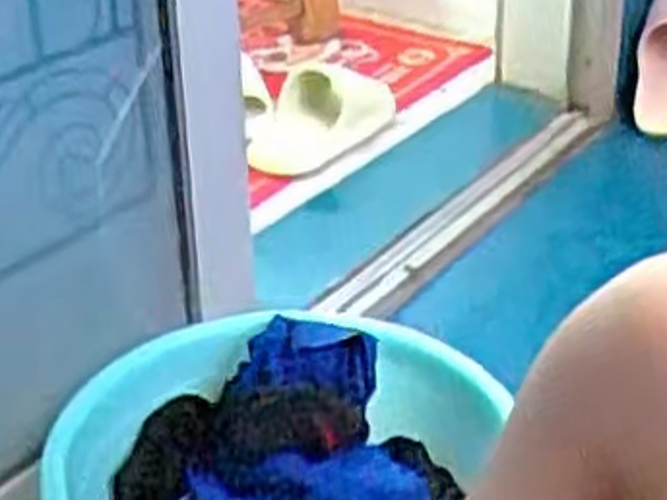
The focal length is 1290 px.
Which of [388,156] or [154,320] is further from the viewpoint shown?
[388,156]

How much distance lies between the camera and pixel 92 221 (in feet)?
2.903

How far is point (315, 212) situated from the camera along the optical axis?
1344mm

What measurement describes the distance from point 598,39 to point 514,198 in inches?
10.37

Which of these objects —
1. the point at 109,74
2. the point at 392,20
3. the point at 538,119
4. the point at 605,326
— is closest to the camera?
the point at 605,326

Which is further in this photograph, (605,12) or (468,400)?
(605,12)

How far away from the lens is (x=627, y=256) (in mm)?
1381

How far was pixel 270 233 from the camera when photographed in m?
1.285

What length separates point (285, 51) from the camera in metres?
1.613

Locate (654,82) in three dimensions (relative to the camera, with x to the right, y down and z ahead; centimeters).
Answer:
(37.2, -19.5, 147.4)

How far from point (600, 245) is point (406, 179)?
0.757 feet

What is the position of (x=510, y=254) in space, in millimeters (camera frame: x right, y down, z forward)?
(181, 5, 1301)

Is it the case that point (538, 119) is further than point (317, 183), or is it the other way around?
point (538, 119)

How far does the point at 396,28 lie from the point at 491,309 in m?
0.664

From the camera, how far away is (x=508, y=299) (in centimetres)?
130.0

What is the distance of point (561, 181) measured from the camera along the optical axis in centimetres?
137.1

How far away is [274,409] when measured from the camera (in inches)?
36.93

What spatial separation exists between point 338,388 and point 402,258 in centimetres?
30.9

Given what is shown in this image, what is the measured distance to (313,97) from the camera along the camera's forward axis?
144.2 cm

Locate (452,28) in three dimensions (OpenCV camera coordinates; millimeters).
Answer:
(184, -342, 1980)

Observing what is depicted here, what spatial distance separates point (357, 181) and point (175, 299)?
46.7cm

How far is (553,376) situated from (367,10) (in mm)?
1248

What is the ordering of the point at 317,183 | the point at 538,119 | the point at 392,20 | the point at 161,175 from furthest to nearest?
the point at 392,20 → the point at 538,119 → the point at 317,183 → the point at 161,175
